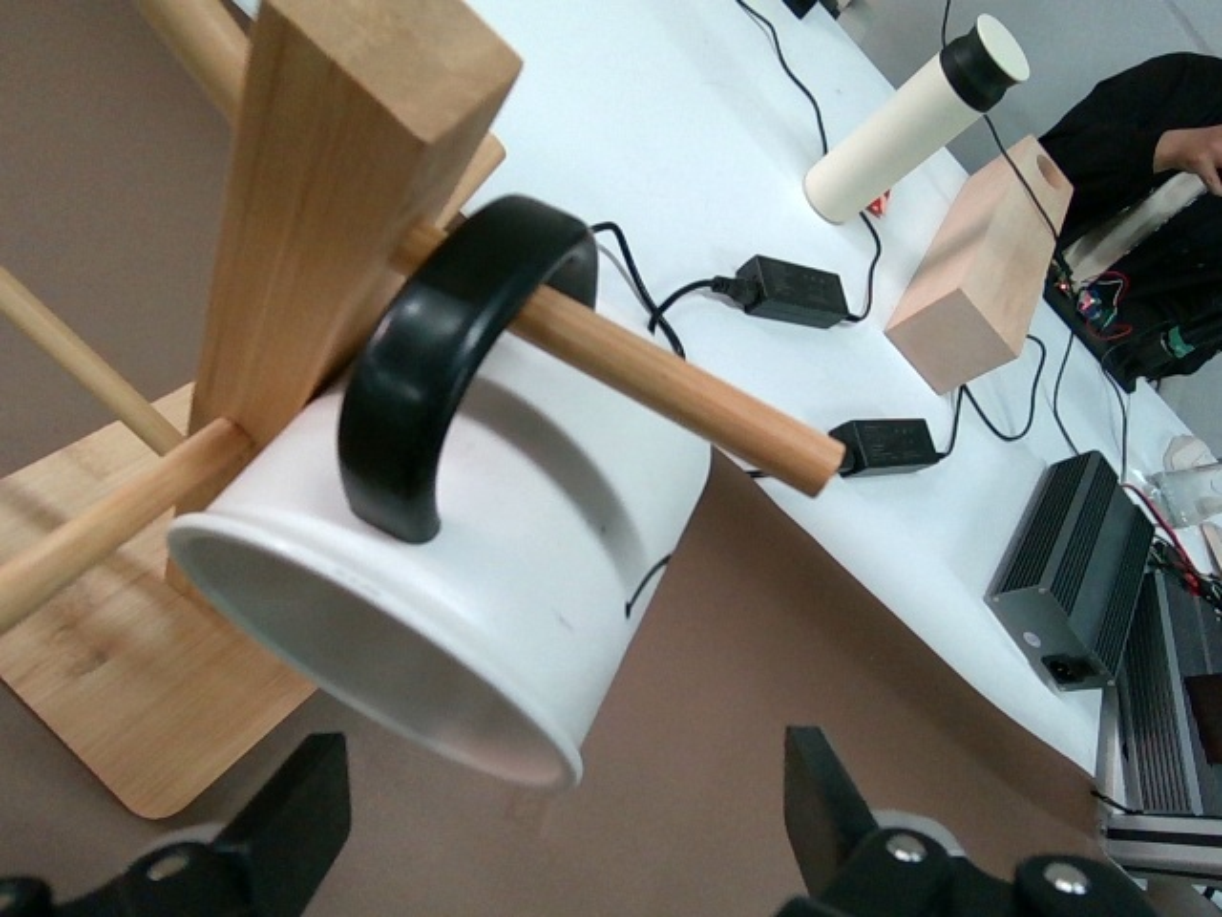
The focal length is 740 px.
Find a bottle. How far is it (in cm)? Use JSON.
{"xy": [917, 113], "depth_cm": 68.0}
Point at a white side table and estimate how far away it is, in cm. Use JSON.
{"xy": [764, 172], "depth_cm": 75.2}
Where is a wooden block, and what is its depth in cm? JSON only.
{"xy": [980, 266], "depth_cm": 73.9}
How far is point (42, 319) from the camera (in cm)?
21.9
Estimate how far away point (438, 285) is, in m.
0.103
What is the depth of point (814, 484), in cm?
11.2
